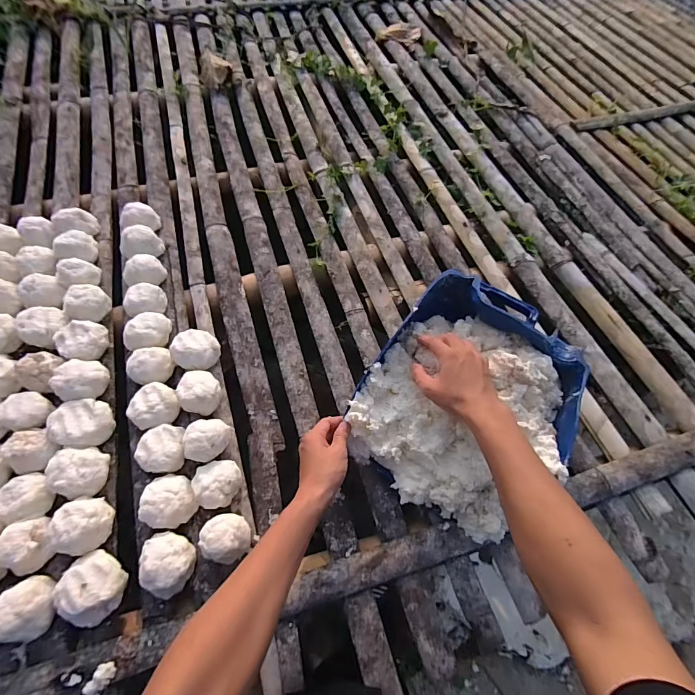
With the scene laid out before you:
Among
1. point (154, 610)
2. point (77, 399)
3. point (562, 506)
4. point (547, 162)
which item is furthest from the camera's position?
point (547, 162)

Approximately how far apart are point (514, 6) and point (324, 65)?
2.619ft

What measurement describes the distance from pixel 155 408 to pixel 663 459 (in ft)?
2.646

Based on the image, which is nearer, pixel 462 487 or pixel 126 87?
pixel 462 487

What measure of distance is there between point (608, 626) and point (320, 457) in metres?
0.334

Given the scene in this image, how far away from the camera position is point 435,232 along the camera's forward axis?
85.0 centimetres

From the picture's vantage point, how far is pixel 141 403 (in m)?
0.607

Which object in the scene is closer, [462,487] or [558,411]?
[462,487]

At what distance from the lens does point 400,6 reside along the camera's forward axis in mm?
1321

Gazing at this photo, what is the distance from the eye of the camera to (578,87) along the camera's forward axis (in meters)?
1.112

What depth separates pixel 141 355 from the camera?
63.8cm

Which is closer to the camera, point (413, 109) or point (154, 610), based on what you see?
point (154, 610)

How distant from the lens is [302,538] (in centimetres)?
44.4

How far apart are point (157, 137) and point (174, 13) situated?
588mm

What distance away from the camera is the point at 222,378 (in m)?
0.685

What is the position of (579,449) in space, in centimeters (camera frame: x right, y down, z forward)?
(37.8, 16.6, 61.9)

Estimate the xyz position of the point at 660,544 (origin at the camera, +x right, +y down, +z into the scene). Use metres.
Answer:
(0.914, 0.574, 1.108)

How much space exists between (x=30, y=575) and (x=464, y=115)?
1.325 m

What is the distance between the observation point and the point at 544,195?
91.0cm

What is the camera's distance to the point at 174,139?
3.185 feet

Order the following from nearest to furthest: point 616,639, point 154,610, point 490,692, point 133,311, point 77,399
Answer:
point 616,639 < point 154,610 < point 77,399 < point 133,311 < point 490,692

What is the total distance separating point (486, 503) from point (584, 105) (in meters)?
1.147

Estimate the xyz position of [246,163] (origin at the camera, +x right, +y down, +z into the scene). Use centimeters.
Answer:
(-25.2, -46.1, 95.0)
